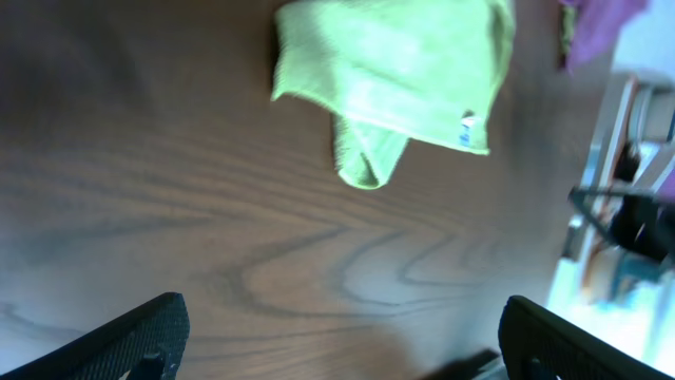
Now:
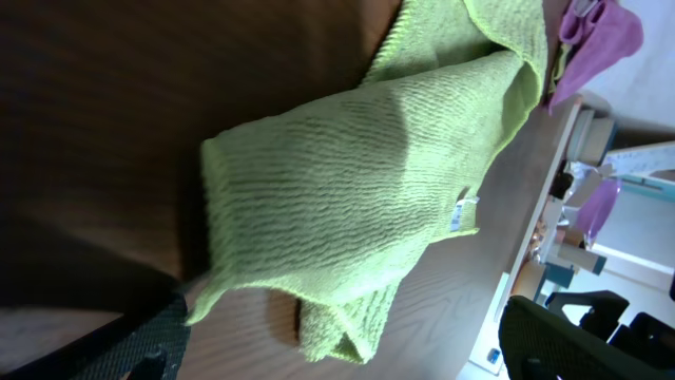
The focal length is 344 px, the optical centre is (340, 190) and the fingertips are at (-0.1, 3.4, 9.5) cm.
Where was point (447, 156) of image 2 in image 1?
[422, 50]
